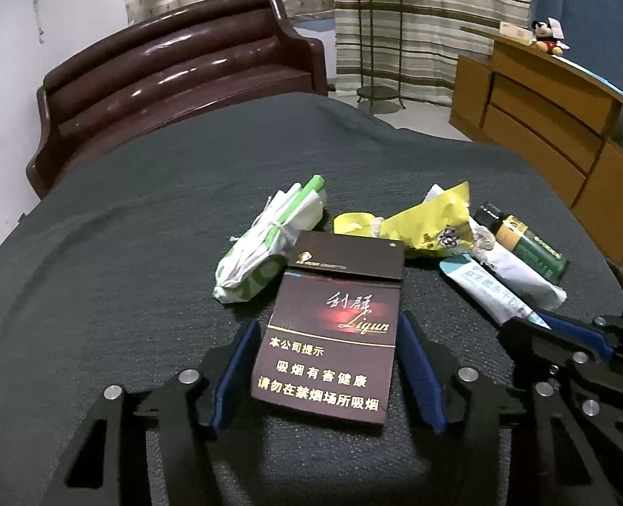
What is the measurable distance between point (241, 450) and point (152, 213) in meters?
0.189

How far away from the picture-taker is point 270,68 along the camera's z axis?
1477 millimetres

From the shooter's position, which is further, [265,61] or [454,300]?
[265,61]

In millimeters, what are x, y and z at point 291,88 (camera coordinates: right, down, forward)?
(-122, -924, 1374)

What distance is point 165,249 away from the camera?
0.175 m

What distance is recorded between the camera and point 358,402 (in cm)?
8.7

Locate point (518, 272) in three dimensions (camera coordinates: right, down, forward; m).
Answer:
(0.110, 0.011, 0.119)

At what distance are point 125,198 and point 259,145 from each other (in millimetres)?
158

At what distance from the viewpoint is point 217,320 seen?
13.7 cm

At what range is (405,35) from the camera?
52.59 inches

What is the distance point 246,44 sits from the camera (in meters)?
1.465

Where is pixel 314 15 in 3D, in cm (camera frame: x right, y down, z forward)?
(-1.4, -171.8, 147.2)

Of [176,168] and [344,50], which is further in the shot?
[344,50]

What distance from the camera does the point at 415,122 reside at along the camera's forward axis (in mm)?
1494

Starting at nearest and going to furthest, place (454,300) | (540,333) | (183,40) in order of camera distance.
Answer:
(540,333) → (454,300) → (183,40)

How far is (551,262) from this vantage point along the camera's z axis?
0.112 metres

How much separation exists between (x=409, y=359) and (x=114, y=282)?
0.189 metres

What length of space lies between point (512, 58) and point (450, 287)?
1.308m

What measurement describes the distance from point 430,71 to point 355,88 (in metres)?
0.573

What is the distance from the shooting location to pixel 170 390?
6.7cm

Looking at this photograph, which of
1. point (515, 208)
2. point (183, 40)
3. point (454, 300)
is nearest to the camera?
point (454, 300)

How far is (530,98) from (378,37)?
1.112 m

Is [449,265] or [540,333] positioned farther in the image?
[449,265]
